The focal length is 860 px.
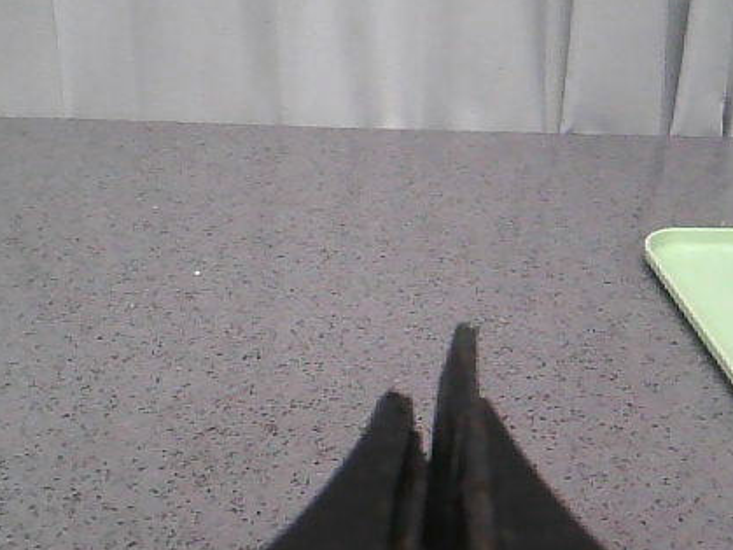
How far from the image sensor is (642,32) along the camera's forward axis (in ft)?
2.45

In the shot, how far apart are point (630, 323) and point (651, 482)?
0.14 metres

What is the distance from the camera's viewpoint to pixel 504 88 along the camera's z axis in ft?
2.55

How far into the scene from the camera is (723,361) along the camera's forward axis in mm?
443

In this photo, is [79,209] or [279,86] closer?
[79,209]

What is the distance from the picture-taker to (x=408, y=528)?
95mm

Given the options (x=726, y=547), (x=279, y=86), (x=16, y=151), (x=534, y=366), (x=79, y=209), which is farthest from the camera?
(x=279, y=86)

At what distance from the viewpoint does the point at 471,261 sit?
1.851ft

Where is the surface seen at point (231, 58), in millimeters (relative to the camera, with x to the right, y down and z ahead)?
(-116, -188, 757)

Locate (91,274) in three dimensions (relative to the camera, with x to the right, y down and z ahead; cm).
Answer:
(-16.5, -0.1, 53.7)

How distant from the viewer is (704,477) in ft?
1.25

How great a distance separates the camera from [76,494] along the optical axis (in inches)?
14.59

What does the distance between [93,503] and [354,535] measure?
12.30 inches

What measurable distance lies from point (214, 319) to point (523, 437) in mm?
190

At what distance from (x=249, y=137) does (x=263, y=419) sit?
1.288 feet

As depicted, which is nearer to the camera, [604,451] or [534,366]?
[604,451]

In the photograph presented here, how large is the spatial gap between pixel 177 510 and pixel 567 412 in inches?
7.43

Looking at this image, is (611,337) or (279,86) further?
(279,86)

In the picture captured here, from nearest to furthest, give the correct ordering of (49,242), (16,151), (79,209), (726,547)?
(726,547), (49,242), (79,209), (16,151)

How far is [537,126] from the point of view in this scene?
79.5cm

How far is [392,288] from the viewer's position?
1.736 feet

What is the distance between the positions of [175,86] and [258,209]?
8.01 inches

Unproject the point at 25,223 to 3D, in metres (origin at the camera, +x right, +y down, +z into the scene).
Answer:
(-0.225, -0.035, 0.596)
